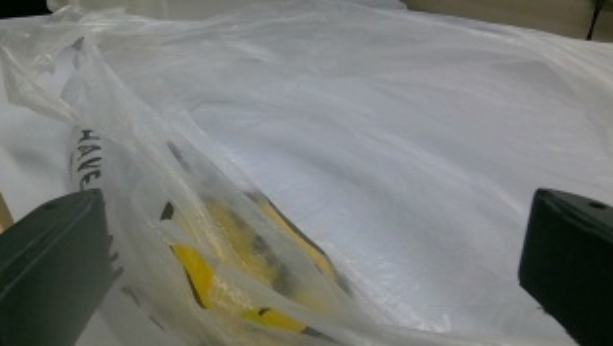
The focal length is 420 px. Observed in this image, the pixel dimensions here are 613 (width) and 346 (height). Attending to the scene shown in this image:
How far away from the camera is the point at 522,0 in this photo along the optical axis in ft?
4.617

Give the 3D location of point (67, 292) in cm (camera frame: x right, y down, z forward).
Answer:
(-4.0, 2.0, 6.8)

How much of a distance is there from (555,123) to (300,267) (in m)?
0.270

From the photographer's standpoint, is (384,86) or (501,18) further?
(501,18)

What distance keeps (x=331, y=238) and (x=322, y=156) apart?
0.078m

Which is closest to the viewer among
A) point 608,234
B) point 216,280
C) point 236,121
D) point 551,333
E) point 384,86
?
point 608,234

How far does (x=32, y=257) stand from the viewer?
0.059 meters

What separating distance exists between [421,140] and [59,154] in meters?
0.245

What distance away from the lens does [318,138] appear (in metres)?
0.300

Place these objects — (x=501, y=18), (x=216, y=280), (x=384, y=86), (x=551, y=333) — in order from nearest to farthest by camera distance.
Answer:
(x=216, y=280) < (x=551, y=333) < (x=384, y=86) < (x=501, y=18)

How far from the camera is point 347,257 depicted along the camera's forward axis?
0.682ft

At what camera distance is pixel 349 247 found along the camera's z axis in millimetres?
214

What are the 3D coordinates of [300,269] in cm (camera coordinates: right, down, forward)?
(-0.3, 3.9, 17.2)

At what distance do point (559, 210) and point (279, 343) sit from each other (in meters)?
0.095

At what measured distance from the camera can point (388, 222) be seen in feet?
0.759

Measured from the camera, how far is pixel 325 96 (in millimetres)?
357

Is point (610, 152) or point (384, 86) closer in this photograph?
point (610, 152)

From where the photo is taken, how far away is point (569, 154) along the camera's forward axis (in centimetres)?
30.4

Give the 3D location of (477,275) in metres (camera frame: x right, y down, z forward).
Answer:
(0.080, 0.048, 0.204)

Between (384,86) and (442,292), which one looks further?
(384,86)

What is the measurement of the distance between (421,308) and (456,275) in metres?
0.029

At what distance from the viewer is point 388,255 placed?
211 mm

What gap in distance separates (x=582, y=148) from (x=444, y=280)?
0.186m
